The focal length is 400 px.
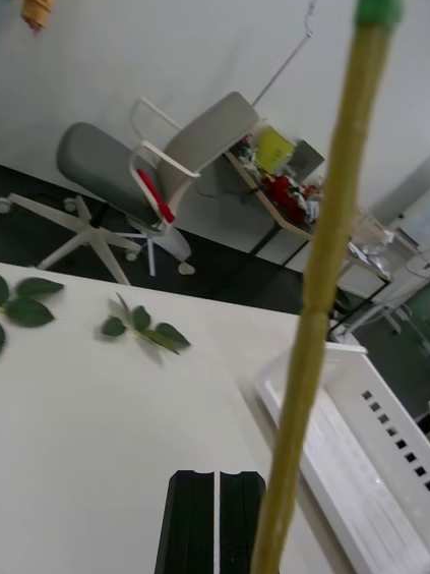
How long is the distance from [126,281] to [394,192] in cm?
270.5

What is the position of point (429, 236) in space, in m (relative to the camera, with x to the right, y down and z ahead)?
(2.016, -0.474, 3.700)

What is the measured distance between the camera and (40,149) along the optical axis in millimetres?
1907

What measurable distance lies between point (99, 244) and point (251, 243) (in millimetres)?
1626

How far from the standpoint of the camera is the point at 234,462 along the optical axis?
508 mm

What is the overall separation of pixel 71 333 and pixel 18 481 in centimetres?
18.4

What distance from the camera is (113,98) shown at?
6.136 ft

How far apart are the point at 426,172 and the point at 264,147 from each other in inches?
75.93

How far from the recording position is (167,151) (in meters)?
1.781

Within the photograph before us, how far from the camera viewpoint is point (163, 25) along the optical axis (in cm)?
173.1

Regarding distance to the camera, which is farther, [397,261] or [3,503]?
[397,261]

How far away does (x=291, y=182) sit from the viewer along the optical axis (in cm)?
256.6

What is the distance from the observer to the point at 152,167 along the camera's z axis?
1900mm

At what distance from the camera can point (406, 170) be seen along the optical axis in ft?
10.794

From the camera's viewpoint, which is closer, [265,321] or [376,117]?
[265,321]

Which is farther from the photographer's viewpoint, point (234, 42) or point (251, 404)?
point (234, 42)

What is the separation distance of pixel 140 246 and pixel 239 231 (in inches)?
42.82

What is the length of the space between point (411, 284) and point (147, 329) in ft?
12.295

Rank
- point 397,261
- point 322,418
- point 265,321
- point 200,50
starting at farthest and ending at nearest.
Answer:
point 397,261, point 200,50, point 265,321, point 322,418

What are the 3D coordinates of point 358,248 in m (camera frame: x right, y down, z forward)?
(1.010, -0.269, 2.792)

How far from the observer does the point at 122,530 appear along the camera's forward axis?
35.6cm

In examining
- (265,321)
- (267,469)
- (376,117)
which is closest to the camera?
(267,469)

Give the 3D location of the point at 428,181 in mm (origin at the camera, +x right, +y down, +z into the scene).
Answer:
(1930, -954, 3551)
